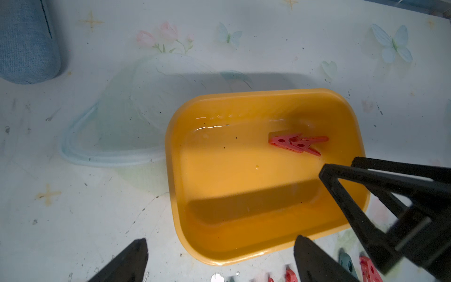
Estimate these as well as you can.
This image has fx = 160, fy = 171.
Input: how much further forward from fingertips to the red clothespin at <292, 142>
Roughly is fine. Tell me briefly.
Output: Around 6 inches forward.
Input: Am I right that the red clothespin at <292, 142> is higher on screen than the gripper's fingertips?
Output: Yes.
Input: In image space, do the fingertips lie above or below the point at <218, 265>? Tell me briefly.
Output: The fingertips appear above the point at <218, 265> in the camera image.
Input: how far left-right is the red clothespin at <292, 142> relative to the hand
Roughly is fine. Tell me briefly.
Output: Probably 4 inches right.
